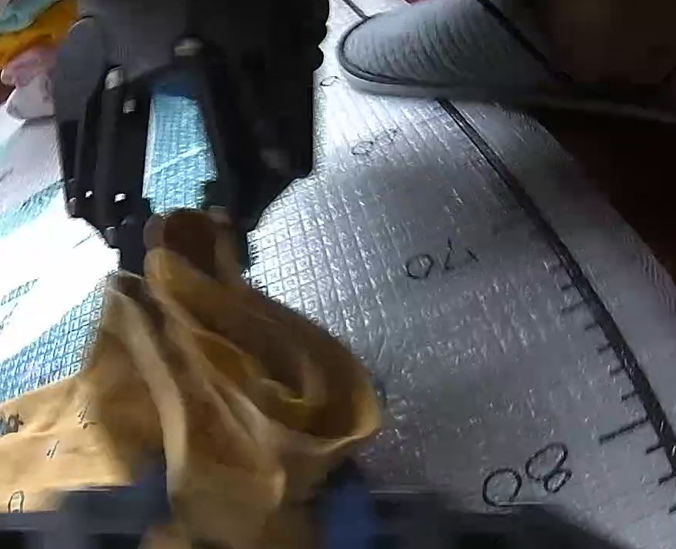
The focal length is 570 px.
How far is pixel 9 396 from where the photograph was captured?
0.254 meters

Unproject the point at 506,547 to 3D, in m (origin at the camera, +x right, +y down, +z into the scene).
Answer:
(0.029, 0.043, 0.082)

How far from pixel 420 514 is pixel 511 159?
189mm

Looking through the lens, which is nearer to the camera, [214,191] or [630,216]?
[214,191]

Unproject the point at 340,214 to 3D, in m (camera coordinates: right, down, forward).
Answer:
(0.001, -0.027, 0.259)

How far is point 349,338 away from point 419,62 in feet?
0.570

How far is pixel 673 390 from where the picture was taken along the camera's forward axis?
0.148 m

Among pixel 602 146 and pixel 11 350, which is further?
pixel 11 350

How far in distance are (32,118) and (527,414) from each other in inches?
26.74

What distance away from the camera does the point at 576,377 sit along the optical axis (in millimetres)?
163

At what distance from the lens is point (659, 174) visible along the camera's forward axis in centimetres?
20.9

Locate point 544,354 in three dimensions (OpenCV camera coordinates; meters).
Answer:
(0.066, 0.024, 0.173)

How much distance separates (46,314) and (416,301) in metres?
0.214

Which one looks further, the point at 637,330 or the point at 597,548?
the point at 637,330

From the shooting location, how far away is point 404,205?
24.7 centimetres

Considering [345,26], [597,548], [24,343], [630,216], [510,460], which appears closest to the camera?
[597,548]

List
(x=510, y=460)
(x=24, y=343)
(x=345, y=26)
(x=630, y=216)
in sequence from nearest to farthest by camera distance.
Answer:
(x=510, y=460)
(x=630, y=216)
(x=24, y=343)
(x=345, y=26)

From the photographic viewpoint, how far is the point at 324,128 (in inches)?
12.66

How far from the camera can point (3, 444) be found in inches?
8.38

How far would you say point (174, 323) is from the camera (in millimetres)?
143

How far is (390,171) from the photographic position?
0.270m

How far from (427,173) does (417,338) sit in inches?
3.74

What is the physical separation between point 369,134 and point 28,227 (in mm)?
271
